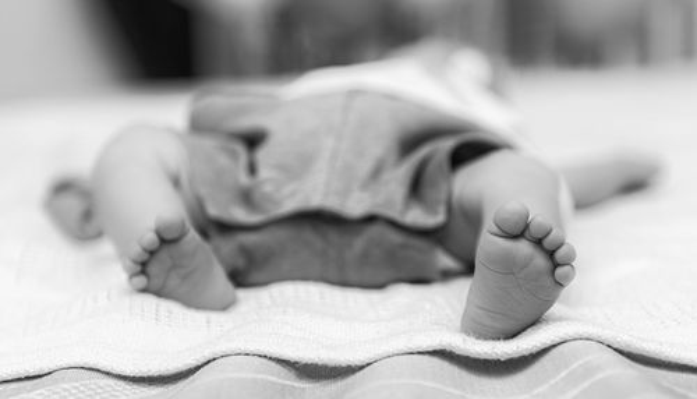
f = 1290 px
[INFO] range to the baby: 100 centimeters
